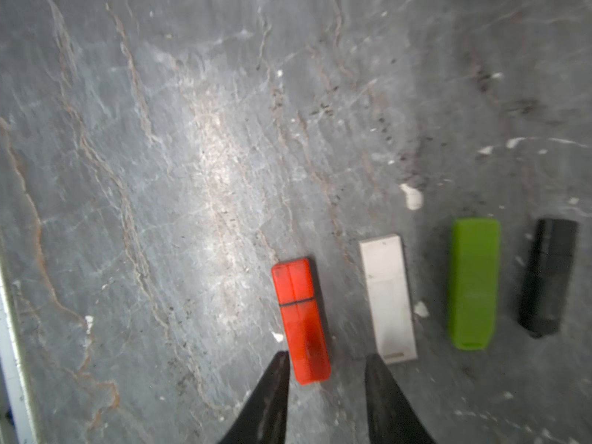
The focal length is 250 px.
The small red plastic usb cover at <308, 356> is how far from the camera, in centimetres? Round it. 12 cm or so.
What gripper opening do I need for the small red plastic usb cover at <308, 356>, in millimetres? roughly 16 mm
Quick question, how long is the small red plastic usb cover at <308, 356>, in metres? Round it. I'd say 0.05 m.
